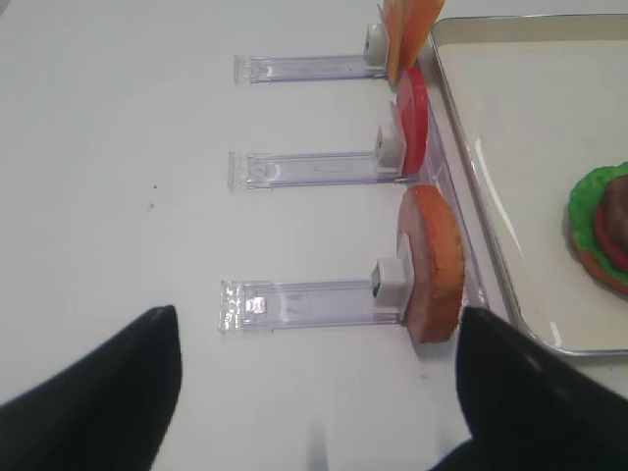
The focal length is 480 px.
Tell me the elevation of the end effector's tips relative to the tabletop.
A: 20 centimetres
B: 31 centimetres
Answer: A
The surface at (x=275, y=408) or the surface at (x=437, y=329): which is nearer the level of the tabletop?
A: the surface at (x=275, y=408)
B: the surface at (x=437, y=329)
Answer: A
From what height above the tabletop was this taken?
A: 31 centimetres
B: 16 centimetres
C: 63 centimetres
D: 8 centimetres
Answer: A
